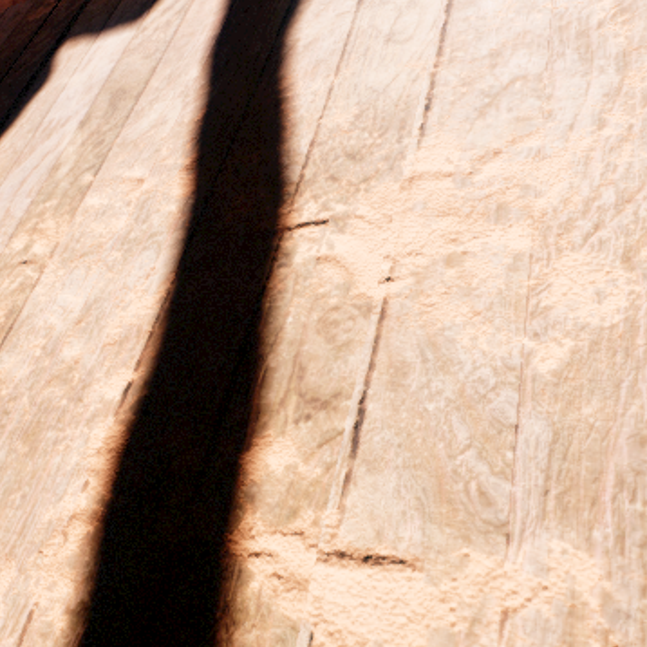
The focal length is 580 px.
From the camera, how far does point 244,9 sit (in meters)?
2.00

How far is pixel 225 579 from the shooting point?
0.87 meters

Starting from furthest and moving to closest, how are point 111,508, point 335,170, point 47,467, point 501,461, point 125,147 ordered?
point 125,147
point 335,170
point 47,467
point 111,508
point 501,461

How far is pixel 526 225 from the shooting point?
1099 millimetres

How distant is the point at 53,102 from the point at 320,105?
1290 millimetres

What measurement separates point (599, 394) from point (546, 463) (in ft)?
0.42

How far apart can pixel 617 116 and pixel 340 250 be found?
1.85 feet

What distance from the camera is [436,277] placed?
1.08m

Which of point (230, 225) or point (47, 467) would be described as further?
point (230, 225)

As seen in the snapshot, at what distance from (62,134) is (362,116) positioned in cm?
117

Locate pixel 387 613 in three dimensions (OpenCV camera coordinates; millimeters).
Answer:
(84, 396, 781)

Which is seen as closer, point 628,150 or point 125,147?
point 628,150

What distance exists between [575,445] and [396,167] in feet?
2.28

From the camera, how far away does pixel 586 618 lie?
724 mm

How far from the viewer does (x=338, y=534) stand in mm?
857

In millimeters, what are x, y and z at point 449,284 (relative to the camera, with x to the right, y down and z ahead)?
(216, -66, 1066)

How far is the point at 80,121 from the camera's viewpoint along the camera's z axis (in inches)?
78.3

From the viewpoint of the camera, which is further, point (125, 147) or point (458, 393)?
point (125, 147)

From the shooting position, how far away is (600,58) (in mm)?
1284

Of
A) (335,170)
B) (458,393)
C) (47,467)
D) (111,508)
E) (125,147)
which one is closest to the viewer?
(458,393)

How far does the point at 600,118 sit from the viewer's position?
119 centimetres

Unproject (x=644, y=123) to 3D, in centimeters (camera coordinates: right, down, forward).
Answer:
(57, -36, 115)

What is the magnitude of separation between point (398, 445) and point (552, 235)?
466mm
